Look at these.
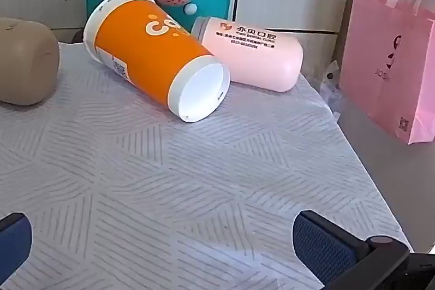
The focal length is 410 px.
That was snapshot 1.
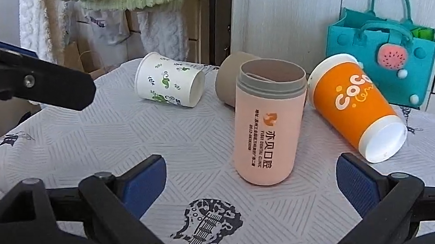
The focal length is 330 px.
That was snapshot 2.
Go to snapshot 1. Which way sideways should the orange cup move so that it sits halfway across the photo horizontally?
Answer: right
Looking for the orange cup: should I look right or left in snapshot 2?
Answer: right
